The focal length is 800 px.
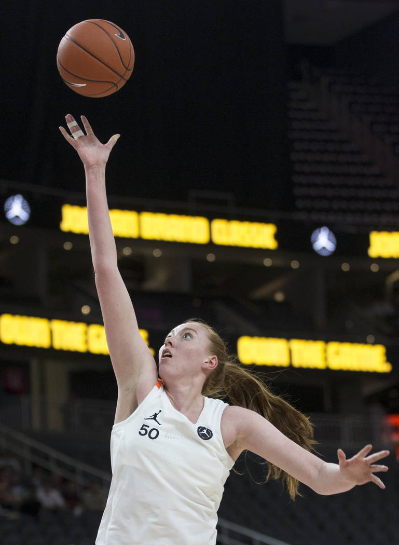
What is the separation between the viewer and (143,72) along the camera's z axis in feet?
75.3

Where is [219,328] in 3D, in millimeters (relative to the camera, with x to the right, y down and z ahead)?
(467, 1320, 18906)

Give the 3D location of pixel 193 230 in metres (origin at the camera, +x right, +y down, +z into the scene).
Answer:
(-0.15, -1.11, 20.97)

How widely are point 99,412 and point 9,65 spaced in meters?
10.0

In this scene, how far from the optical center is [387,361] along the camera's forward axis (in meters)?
20.2

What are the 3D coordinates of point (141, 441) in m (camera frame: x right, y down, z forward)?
(-0.22, 0.64, 3.03)

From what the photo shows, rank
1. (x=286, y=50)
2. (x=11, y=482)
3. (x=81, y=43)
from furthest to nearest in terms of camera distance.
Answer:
1. (x=286, y=50)
2. (x=11, y=482)
3. (x=81, y=43)

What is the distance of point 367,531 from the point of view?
1467 cm

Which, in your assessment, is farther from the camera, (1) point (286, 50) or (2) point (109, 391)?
(1) point (286, 50)

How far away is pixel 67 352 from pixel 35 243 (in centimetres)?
356

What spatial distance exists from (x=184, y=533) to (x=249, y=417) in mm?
514

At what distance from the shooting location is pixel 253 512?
574 inches

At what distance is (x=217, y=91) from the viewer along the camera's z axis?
2348cm

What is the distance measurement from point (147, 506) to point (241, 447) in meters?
0.46

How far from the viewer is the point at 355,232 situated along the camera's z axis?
72.8ft

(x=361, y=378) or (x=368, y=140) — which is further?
(x=368, y=140)

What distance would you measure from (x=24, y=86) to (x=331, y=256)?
960cm

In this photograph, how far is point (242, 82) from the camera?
2391 cm

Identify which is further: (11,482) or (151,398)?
(11,482)

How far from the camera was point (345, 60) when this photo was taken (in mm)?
28531

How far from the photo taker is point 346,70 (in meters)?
28.0

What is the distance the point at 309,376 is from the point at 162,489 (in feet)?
62.9

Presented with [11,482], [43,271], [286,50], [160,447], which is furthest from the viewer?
[286,50]
